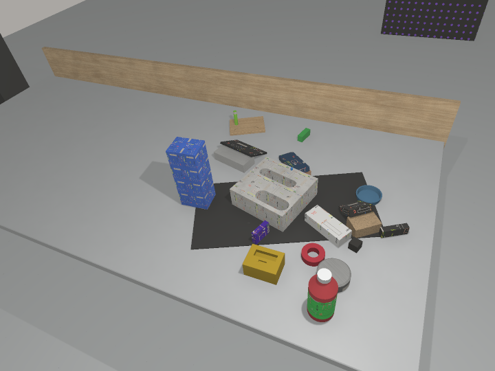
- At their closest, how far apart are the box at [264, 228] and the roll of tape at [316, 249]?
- 11.4 centimetres
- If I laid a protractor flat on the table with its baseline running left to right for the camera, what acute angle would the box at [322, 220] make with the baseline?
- 52 degrees
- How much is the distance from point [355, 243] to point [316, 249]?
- 10.3 centimetres
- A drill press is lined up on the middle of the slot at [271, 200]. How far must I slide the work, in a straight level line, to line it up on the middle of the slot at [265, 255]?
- 17.9 centimetres
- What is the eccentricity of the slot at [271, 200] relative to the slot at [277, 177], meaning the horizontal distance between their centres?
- 9.9 centimetres
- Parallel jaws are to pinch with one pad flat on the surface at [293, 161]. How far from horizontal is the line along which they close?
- 78 degrees
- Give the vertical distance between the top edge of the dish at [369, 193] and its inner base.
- 1.4 centimetres
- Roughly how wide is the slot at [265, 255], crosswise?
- 2.0 centimetres
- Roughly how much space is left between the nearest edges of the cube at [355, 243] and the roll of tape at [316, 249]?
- 6.8 centimetres
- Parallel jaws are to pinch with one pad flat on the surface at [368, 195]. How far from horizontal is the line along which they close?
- 90 degrees
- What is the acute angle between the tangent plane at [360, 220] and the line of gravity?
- 90 degrees
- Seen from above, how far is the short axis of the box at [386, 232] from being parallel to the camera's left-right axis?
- 87 degrees
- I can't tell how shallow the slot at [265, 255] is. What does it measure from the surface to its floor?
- 1.1 centimetres
